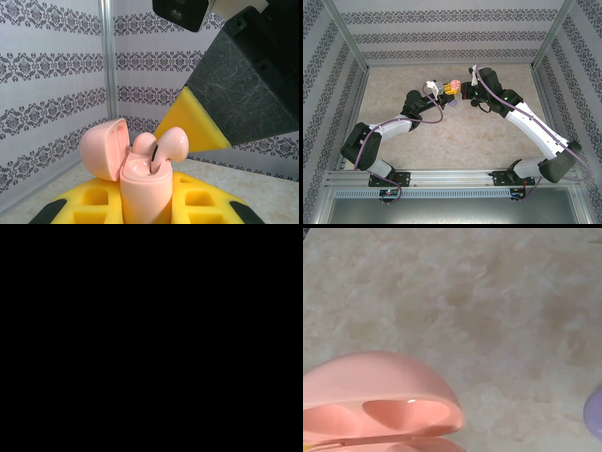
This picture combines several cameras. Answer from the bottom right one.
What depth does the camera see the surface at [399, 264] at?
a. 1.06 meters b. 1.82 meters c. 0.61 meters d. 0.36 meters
c
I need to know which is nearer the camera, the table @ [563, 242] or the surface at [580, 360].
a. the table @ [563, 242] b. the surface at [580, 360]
b
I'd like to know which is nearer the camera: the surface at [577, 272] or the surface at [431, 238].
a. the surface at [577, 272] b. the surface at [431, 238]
a
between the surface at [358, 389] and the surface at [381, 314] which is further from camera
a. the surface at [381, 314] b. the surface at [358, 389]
a
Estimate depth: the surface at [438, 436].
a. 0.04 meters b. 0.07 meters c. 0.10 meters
c
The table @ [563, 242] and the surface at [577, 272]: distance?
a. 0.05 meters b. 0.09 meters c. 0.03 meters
a
